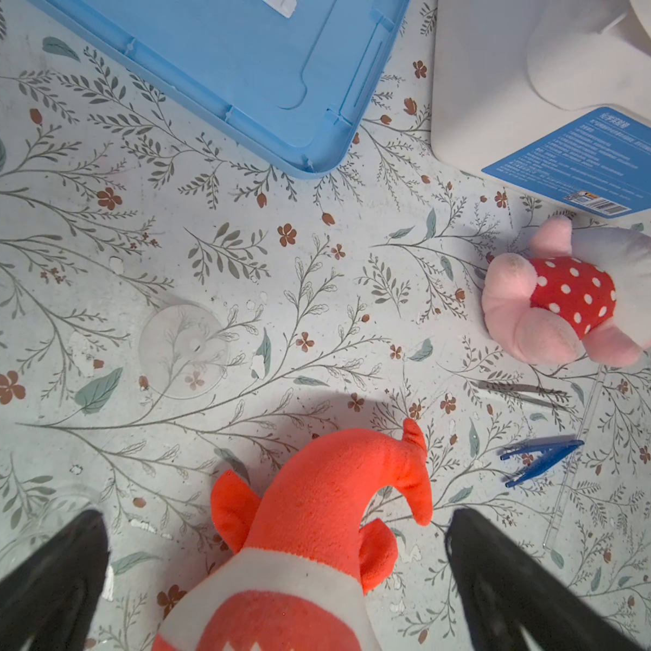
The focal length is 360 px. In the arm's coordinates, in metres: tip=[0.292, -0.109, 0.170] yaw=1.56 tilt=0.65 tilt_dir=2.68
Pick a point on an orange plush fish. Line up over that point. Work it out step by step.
Orange plush fish: pixel (282, 600)
Spot straight below the gripper: (202, 429)
Gap right in the picture ≈ 0.033 m
Gap up in the picture ≈ -0.070 m
Picture right, in the arm's axes = (cos(yaw), sin(yaw)) = (cos(1.56), sin(1.56)) = (0.011, 1.000)
Picture up, in the arm's axes = (-sin(yaw), cos(yaw)) = (-1.000, 0.011)
Move = gap right × picture right + gap up × picture up = 0.033 × (0.011, 1.000) + (-0.070) × (-1.000, 0.011) = (0.070, 0.032) m
Goal = tip + move = (0.292, -0.109) + (0.070, 0.032) = (0.362, -0.077) m
Distance to move = √(0.070² + 0.032²) = 0.077 m
Already lined up (within 0.02 m)? 0.077 ≥ 0.02, so no
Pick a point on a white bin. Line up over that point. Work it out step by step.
White bin: pixel (640, 109)
Spot straight below the gripper: (202, 429)
Gap right in the picture ≈ 0.264 m
Gap up in the picture ≈ 0.196 m
Picture right, in the arm's axes = (cos(yaw), sin(yaw)) = (cos(1.56), sin(1.56)) = (0.011, 1.000)
Picture up, in the arm's axes = (-sin(yaw), cos(yaw)) = (-1.000, 0.011)
Move = gap right × picture right + gap up × picture up = 0.264 × (0.011, 1.000) + 0.196 × (-1.000, 0.011) = (-0.193, 0.266) m
Goal = tip + move = (0.292, -0.109) + (-0.193, 0.266) = (0.099, 0.157) m
Distance to move = √((-0.193)² + 0.266²) = 0.329 m
Already lined up (within 0.02 m)? 0.329 ≥ 0.02, so no
